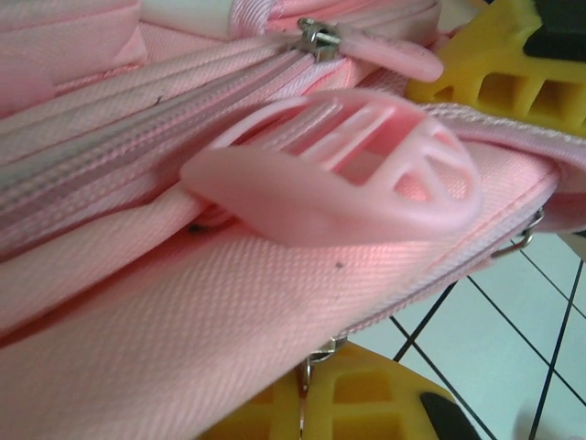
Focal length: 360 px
Say whether the surface at (542,320) sits closer to the lens than the surface at (428,398) does.
Answer: No
closer one? the surface at (428,123) / the surface at (471,104)
Answer: The surface at (428,123)
which of the surface at (374,377) and the surface at (555,361) does the camera see from farther away
Answer: The surface at (555,361)
